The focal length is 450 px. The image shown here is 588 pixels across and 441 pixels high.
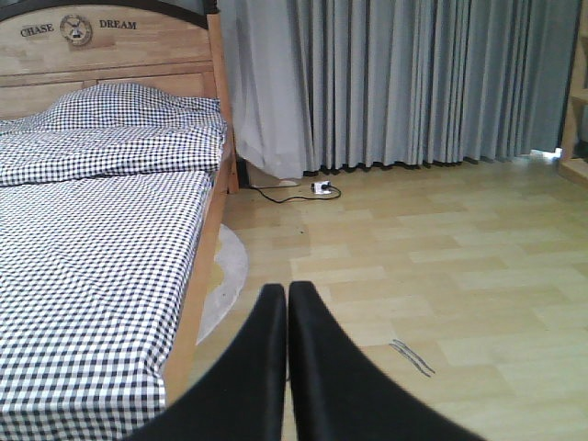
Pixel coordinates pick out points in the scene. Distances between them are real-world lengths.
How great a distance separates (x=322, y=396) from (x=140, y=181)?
1.654m

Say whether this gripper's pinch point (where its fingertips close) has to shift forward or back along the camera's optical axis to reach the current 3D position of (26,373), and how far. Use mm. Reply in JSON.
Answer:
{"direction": "forward", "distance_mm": 652}

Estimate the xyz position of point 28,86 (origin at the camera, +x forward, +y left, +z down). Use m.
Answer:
(2.485, 1.384, -0.618)

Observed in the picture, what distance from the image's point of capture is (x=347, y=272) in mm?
1897

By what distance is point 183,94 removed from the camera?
2550 millimetres

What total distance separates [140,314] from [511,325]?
48.46 inches

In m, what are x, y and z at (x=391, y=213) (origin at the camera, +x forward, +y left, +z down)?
(2.394, -0.557, 0.066)

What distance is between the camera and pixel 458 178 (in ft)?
9.142

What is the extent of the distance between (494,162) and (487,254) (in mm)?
1262

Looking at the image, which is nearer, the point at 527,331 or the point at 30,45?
the point at 527,331

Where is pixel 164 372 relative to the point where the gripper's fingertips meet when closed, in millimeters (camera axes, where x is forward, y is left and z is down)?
(695, 214, 274)

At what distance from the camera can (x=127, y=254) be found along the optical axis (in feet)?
3.680

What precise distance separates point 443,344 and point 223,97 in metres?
1.729

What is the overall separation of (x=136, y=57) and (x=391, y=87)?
149.0 cm

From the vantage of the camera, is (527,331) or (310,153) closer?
(527,331)

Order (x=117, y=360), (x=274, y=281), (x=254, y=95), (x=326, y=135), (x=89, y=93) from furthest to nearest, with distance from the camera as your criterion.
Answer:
(x=326, y=135), (x=254, y=95), (x=89, y=93), (x=274, y=281), (x=117, y=360)

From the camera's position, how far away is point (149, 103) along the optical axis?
236.1 centimetres

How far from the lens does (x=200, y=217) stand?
4.441 feet

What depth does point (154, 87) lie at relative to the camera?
2525 millimetres

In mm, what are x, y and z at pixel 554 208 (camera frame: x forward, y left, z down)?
(2338, -1360, 35)

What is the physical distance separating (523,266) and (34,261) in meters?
1.741

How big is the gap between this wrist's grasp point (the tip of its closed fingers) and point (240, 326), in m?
1.540

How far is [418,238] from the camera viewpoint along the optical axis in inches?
83.73

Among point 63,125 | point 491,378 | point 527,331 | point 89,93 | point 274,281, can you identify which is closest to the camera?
point 491,378

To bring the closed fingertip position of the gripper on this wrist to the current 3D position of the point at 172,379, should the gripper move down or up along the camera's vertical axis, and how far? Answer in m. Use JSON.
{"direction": "down", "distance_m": 0.300}

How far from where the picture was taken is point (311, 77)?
276.0 centimetres

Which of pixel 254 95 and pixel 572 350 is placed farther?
pixel 254 95
